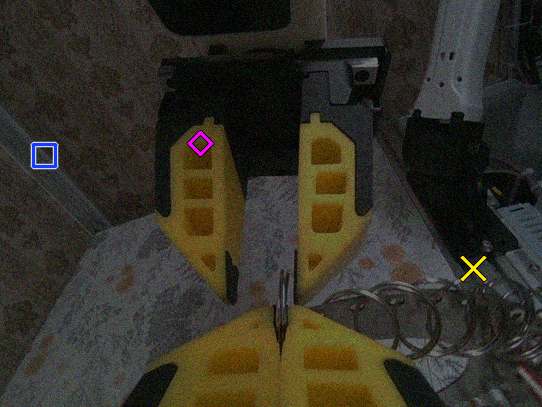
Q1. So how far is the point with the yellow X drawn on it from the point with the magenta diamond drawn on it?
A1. 15.4 inches.

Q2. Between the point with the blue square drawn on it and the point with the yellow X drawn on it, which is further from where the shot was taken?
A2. The point with the blue square drawn on it.

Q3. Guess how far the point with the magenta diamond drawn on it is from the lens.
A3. 4.8 inches.

